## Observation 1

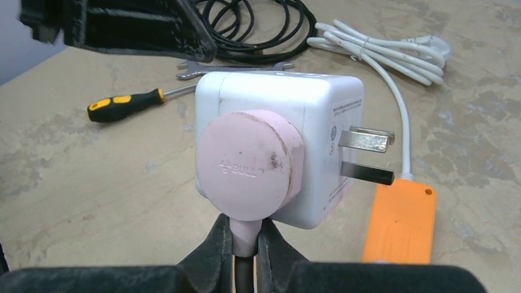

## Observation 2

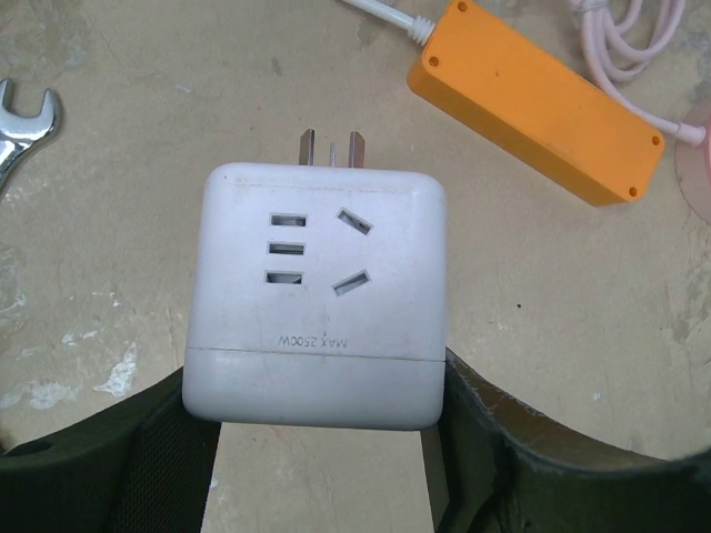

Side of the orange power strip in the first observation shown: right.
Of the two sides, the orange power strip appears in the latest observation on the right.
